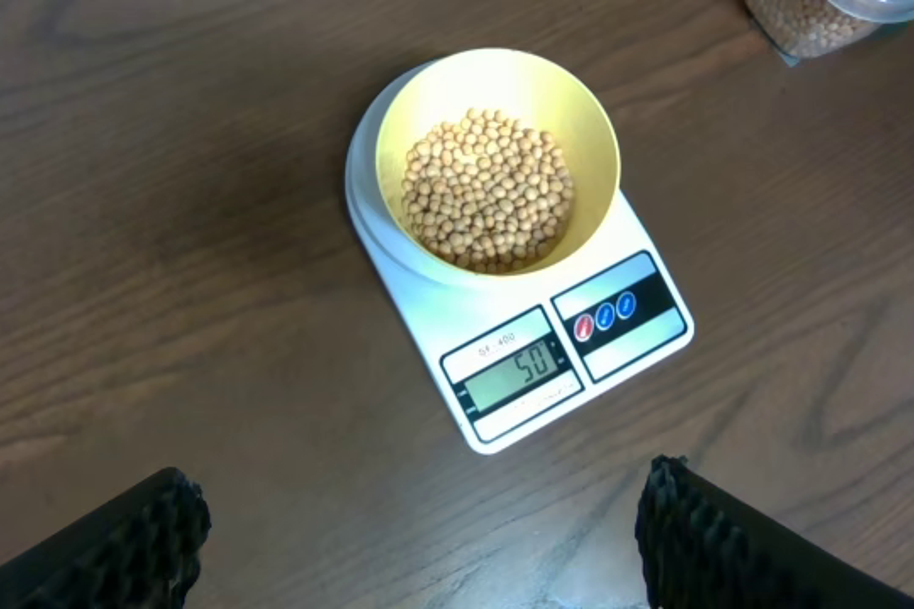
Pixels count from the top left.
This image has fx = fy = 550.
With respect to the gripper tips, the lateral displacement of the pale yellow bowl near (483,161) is 33 mm right.
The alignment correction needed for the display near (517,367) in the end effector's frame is 53 mm right and 96 mm down.
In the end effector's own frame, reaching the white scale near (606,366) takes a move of 105 mm right, 98 mm down and 198 mm forward.
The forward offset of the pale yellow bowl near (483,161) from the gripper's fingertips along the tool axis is 237 mm.
